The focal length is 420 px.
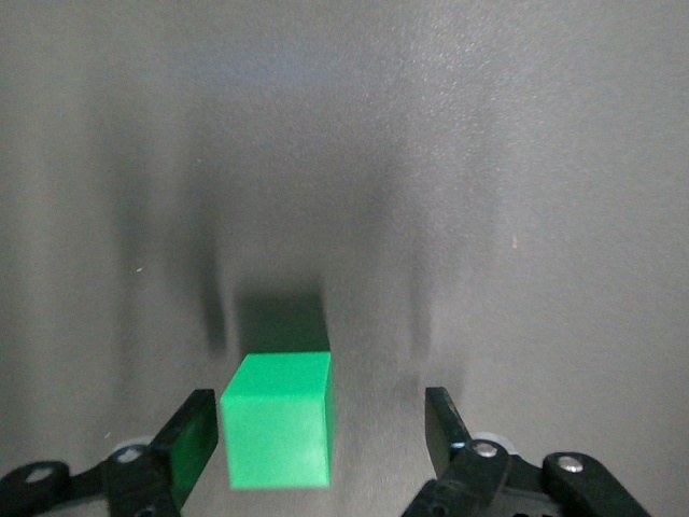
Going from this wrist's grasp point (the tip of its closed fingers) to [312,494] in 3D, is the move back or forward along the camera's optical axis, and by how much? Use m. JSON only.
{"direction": "forward", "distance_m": 0.019}

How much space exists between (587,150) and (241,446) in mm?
161

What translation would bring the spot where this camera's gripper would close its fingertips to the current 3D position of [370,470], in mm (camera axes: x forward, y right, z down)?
(16, 20, 27)

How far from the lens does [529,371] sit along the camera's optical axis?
169 millimetres

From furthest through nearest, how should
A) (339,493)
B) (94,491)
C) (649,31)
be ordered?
(339,493) → (649,31) → (94,491)

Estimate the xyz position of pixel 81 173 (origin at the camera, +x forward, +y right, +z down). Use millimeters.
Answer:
(155, -100, -33)

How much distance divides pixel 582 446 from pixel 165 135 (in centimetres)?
21.0

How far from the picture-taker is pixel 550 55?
144 mm

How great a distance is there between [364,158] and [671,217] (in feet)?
0.384

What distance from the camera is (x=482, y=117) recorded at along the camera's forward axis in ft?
0.488

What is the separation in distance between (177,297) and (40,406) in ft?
0.261

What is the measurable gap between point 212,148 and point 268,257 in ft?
0.148

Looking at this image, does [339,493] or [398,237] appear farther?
[339,493]

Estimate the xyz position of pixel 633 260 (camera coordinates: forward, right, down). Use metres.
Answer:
(0.159, 0.110, -0.001)

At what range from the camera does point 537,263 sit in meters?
0.160

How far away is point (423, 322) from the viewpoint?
0.543ft

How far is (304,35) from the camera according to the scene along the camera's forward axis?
0.472 feet

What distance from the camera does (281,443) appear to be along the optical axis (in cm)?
14.0

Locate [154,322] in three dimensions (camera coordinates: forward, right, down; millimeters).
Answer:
(167, -78, 24)

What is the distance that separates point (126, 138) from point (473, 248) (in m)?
0.135

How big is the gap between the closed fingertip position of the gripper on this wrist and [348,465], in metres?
0.032

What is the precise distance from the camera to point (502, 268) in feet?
0.526

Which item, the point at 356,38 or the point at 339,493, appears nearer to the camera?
the point at 356,38

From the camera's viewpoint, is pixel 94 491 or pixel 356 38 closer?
pixel 94 491

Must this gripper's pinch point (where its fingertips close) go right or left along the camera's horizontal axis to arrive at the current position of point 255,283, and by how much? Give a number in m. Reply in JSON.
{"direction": "left", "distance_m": 0.026}

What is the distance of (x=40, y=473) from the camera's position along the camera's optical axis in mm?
100

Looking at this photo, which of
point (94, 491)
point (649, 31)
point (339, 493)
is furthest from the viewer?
point (339, 493)
